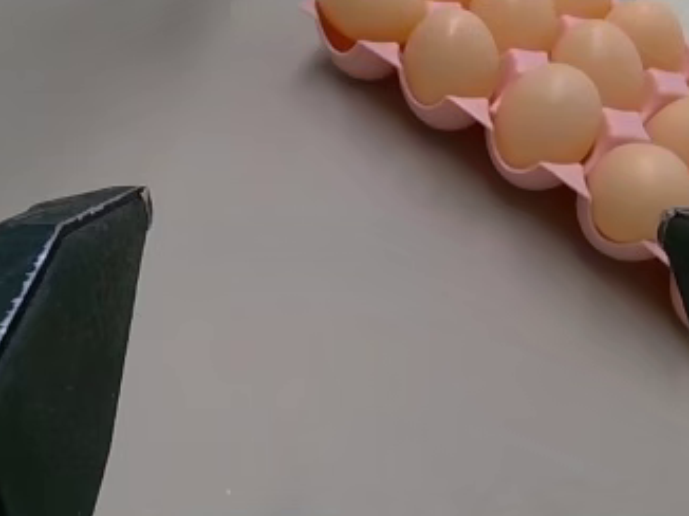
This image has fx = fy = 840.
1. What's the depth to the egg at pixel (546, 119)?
In camera coordinates, the egg at pixel (546, 119) has a depth of 30.5 cm.
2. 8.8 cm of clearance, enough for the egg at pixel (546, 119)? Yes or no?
yes
